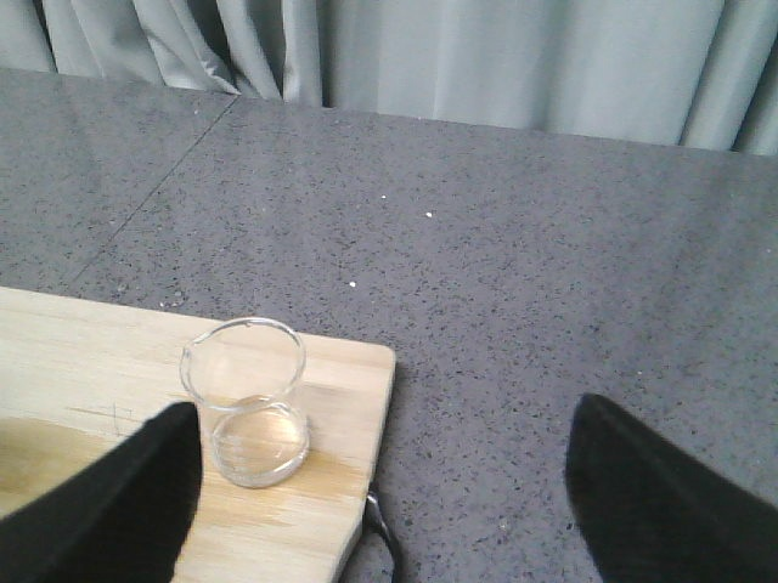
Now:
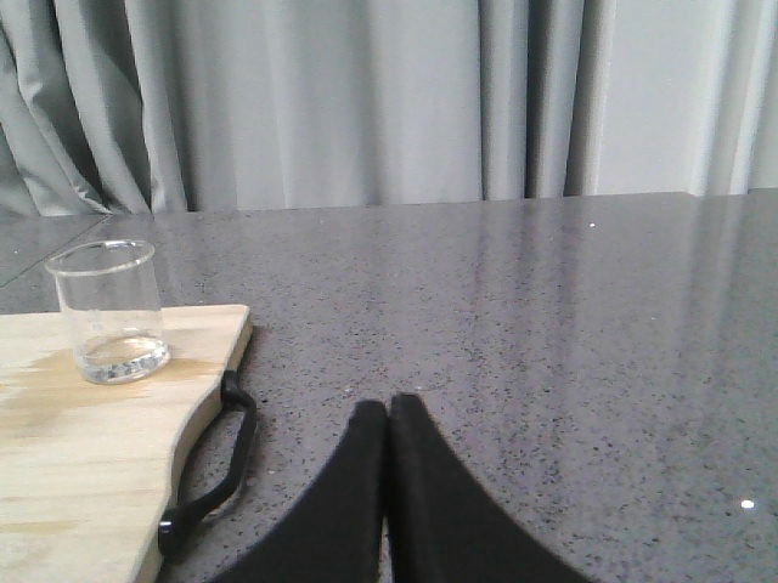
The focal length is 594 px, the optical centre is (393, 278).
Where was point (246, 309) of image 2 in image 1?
[392, 356]
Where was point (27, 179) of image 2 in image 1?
[152, 40]
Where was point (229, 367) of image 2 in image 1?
[372, 477]
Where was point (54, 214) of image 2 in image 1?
[179, 85]
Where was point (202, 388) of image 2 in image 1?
[345, 523]
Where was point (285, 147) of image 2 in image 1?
[445, 46]
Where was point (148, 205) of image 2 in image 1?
[280, 92]
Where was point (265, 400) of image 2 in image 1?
[409, 520]
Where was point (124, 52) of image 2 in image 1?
out of view
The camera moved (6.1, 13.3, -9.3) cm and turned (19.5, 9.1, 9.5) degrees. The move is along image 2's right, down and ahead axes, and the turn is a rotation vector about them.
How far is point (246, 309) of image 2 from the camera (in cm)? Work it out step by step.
Same point in image 1: (392, 356)
Lens distortion: small
Corrected for the turn = (392, 356) rotated by (-19.5, -9.1, -9.5) degrees = (324, 590)
Parallax in y = 590 - 309 = 281 px
Pixels from centre = 590 - 278 = 312 px
Depth = (focal length * move down - pixels from centre * move ahead) / parallax = (594 * 13.3 - 312 * (-9.3)) / 281 = (7900.2 - (-2901.6)) / 281 = 10801.8 / 281 = 38.4 cm
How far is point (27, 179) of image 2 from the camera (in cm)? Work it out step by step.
Same point in image 1: (152, 40)
Lens distortion: small
Corrected for the turn = (152, 40) rotated by (-19.5, -9.1, -9.5) degrees = (33, 294)
Parallax in y = 294 - 179 = 115 px
Pixels from centre = 294 - 278 = 16 px
Depth = (focal length * move down - pixels from centre * move ahead) / parallax = (594 * 13.3 - 16 * (-9.3)) / 115 = (7900.2 - (-148.8)) / 115 = 8049 / 115 = 70.0 cm
